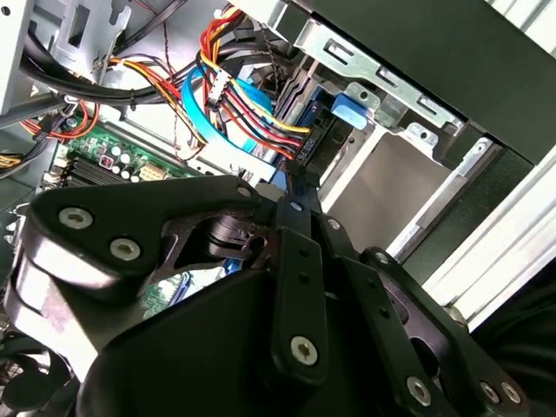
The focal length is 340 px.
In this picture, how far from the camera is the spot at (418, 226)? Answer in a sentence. The depth is 6.9 inches.
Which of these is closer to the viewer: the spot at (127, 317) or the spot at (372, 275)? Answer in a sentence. It looks like the spot at (127, 317) is nearer.
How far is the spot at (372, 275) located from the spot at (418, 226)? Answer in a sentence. My estimate is 3.5 inches.
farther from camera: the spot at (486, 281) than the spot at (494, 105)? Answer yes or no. yes
